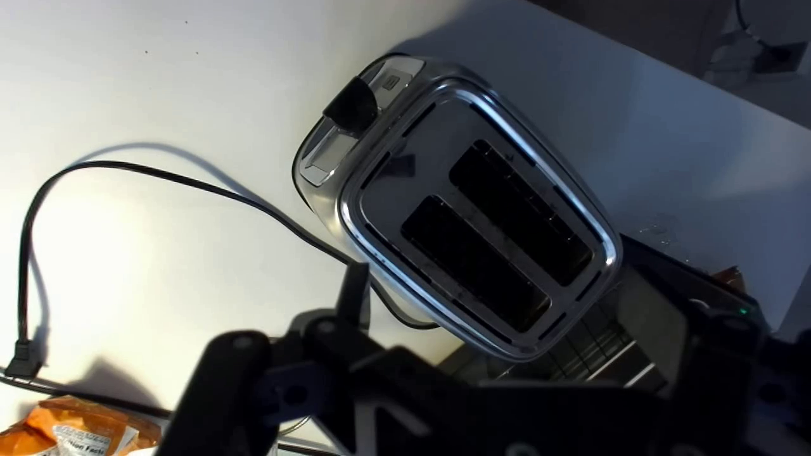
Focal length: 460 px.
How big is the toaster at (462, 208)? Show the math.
Physical size ≈ 25.5 cm
Edges: (340, 92), (577, 319)
Size in the image = √((577 - 340)² + (319 - 92)²) = 328 px
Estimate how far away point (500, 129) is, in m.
0.317
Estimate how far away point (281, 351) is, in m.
0.114
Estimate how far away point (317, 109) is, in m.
0.451
